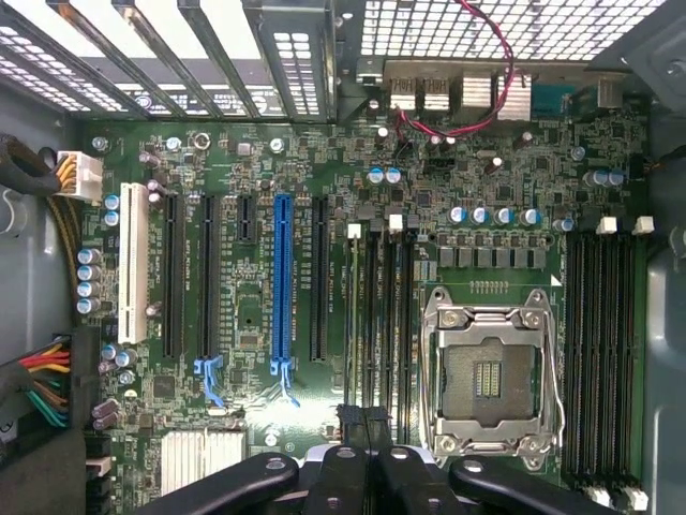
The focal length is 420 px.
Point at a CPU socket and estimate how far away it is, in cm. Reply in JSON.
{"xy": [489, 392], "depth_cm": 23.7}
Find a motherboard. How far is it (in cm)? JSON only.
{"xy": [308, 268], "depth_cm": 23.9}
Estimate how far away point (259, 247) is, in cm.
24.0
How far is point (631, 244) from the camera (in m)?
0.234
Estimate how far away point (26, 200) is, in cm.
20.4
